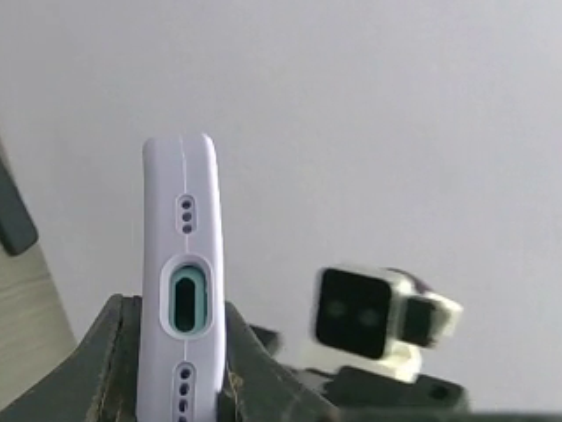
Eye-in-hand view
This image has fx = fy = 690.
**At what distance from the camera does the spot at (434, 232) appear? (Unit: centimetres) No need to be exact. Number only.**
83

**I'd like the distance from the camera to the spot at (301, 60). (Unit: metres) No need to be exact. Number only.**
0.85

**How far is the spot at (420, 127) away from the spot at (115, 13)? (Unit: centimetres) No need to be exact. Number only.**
41

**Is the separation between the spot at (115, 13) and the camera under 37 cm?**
Nope

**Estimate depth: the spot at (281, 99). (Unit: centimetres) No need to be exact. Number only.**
85

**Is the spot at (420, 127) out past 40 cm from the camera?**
Yep

